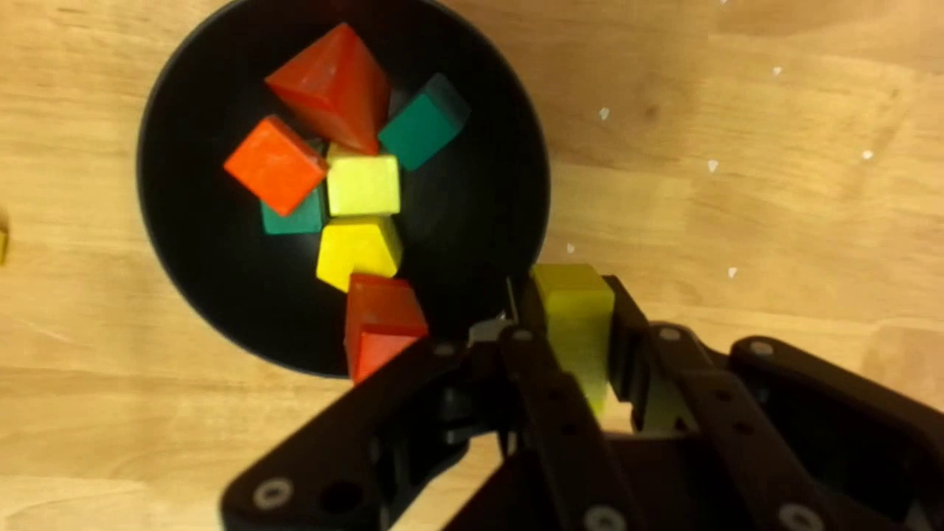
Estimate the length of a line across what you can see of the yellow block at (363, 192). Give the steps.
Physical size ~ 2.8 cm
Endpoints: (362, 154), (364, 213)
Apparent size = sqrt((364 - 362)**2 + (213 - 154)**2) = 59 px
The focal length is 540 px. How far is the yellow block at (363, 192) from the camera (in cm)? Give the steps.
Distance = focal length * physical size / apparent size = 540 * 2.8 / 59 = 25.6 cm
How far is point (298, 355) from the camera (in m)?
0.256
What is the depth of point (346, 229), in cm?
25.5
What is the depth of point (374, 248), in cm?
25.9
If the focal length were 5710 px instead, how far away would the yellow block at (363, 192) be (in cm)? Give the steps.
Distance = focal length * physical size / apparent size = 5710 * 2.8 / 59 = 271.0 cm
